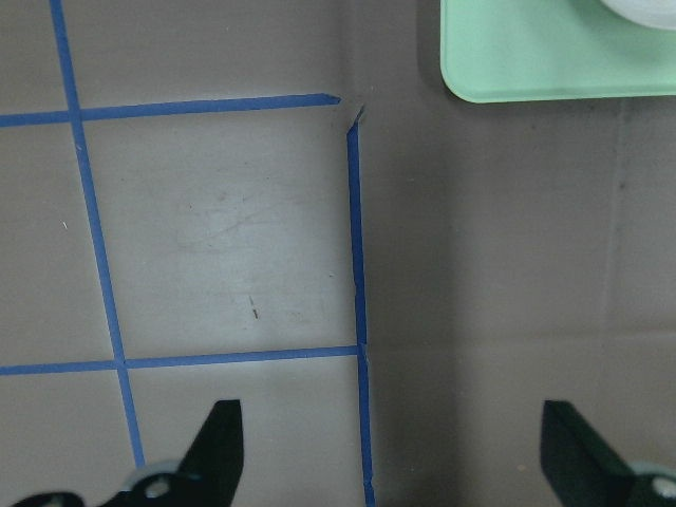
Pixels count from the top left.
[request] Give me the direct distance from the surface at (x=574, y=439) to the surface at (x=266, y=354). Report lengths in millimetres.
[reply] About 390 millimetres.
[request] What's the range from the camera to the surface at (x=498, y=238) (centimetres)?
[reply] About 46.3 centimetres.
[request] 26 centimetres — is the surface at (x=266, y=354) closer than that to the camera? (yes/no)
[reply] No.
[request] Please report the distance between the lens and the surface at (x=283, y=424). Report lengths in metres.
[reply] About 0.506 metres.
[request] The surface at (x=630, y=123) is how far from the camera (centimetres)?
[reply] About 43.9 centimetres.
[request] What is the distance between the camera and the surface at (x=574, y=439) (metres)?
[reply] About 0.125 metres.
